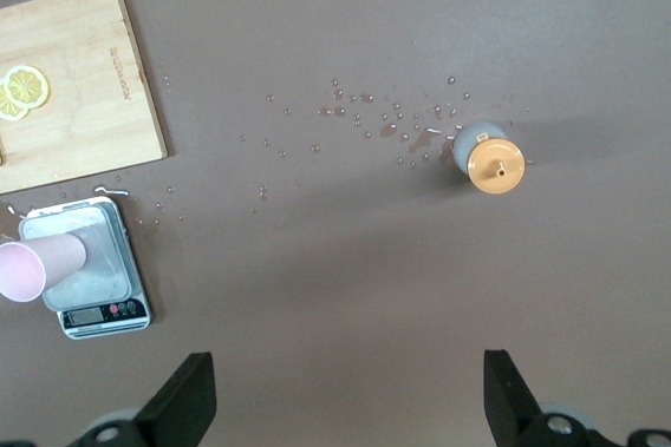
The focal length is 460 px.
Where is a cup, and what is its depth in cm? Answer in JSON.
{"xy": [36, 264], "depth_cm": 56.0}
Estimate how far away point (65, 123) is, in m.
0.631
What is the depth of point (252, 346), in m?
0.683
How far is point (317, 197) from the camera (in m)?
0.626
